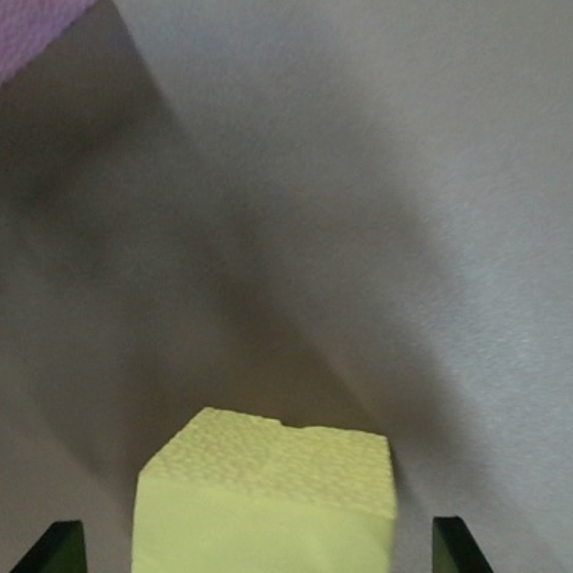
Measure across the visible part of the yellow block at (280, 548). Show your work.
Real size ~ 5.5 cm
Opposite edges: (134, 539), (390, 555)
Apparent size = sqrt((390 - 134)**2 + (555 - 539)**2) = 256 px
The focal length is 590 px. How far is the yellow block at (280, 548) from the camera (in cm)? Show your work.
Distance = focal length * real size / apparent size = 590 * 5.5 / 256 = 12.7 cm
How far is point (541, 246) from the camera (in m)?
0.171
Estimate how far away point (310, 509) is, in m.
0.124
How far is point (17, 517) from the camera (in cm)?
19.5
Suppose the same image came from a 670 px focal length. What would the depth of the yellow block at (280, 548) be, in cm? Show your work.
Distance = focal length * real size / apparent size = 670 * 5.5 / 256 = 14.4 cm
